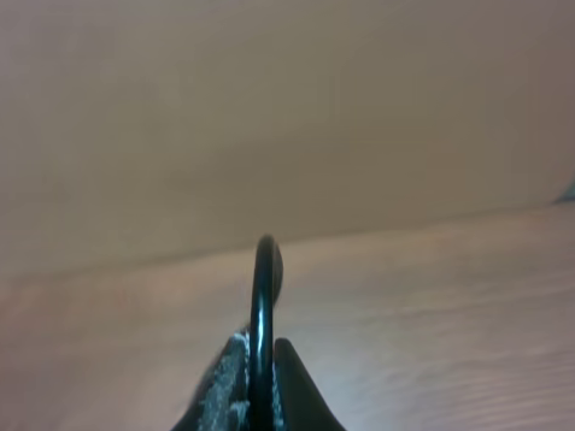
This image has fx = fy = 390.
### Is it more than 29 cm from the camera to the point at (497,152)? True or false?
true

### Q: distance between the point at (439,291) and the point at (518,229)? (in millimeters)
about 198 mm

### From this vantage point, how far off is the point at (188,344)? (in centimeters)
about 61.5 cm

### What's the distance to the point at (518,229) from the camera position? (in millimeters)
about 700 mm

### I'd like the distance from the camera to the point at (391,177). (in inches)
about 25.0 in

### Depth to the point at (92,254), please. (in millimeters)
about 692 mm

